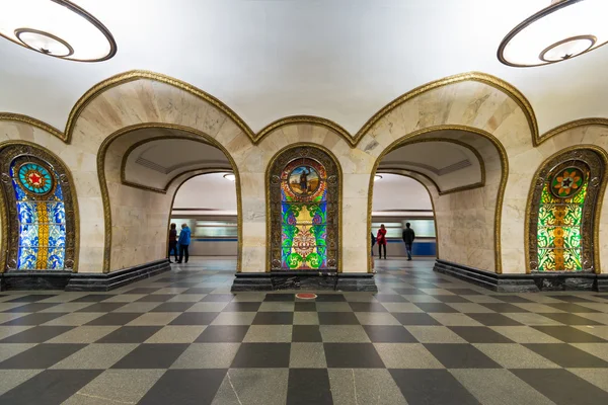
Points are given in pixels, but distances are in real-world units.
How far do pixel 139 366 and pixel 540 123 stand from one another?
6.77 meters

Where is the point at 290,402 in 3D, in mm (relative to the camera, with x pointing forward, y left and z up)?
(1772, 94, -1379)

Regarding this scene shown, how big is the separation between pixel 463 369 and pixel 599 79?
487cm

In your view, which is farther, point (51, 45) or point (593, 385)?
point (51, 45)

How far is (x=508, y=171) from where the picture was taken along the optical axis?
490 centimetres

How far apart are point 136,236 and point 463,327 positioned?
640cm

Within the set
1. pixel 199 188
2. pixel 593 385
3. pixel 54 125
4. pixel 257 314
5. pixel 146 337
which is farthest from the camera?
pixel 199 188

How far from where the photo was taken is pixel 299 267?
5129 millimetres

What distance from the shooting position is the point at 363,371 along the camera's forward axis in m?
2.15

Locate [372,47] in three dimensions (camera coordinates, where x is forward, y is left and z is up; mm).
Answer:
(3496, -929, 2113)

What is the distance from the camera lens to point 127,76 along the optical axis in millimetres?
4141

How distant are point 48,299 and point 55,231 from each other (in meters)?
1.41

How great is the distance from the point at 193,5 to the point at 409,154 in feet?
18.3

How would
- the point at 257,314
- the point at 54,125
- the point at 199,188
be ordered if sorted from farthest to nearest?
the point at 199,188 → the point at 54,125 → the point at 257,314

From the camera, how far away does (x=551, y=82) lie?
401 centimetres

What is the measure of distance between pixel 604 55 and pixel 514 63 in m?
1.10

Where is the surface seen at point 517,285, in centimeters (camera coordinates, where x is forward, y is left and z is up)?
(487, -403, -156)

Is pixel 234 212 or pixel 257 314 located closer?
pixel 257 314

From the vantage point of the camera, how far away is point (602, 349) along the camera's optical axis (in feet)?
8.39

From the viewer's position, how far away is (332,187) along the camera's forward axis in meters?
5.10

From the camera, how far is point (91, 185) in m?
4.88

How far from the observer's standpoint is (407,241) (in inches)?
408

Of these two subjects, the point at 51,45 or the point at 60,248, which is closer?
the point at 51,45
